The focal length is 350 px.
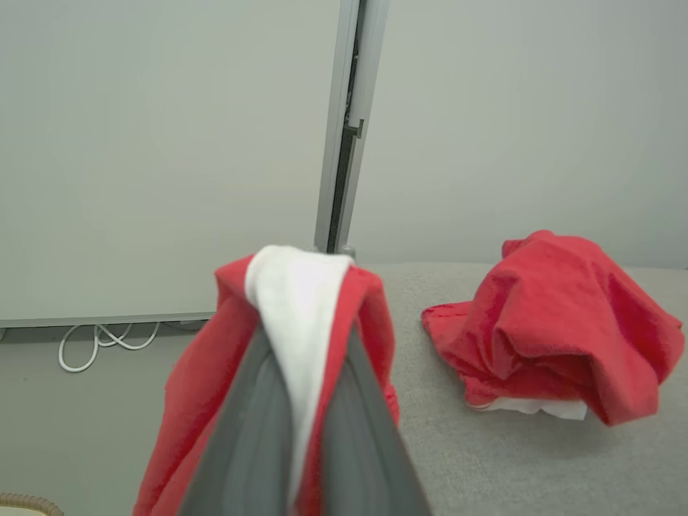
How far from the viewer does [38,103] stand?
0.483 metres

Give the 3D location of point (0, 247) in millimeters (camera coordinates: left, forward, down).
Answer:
(624, 562, -19)

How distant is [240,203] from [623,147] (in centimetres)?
83.3

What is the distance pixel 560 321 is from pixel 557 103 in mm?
673

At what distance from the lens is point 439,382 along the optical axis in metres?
0.294

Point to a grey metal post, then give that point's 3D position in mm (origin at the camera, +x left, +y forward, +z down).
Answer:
[348,122], at (-7, 642, -247)

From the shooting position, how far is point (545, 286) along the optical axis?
8.95 inches

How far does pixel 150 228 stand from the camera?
627 mm

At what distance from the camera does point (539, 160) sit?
76.9cm

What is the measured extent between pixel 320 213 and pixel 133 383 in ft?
1.647

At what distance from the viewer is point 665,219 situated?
94.8 centimetres

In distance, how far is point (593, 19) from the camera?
644 millimetres

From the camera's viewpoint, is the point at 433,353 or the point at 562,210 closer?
the point at 433,353

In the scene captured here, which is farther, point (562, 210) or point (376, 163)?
point (562, 210)

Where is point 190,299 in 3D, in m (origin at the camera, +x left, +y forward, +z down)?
(0.328, 0.723, 0.089)

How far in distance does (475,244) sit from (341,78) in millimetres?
480

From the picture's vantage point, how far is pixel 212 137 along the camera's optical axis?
22.89 inches

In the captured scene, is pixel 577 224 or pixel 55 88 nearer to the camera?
pixel 55 88
